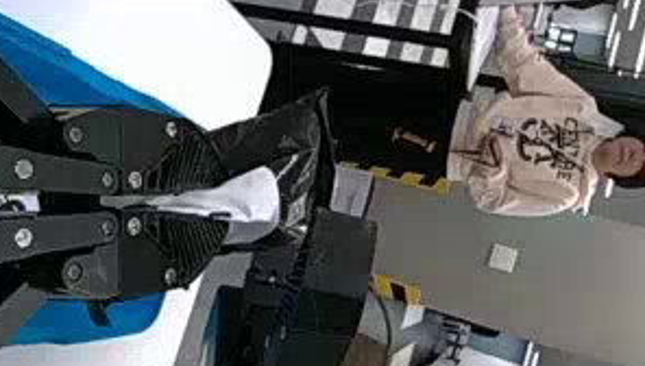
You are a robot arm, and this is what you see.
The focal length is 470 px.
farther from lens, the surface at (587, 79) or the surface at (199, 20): surface at (587, 79)
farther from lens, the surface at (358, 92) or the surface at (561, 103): surface at (358, 92)
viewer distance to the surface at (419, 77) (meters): 1.68
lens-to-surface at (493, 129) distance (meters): 1.52
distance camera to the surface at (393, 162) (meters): 1.73
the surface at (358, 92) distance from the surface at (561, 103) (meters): 0.71
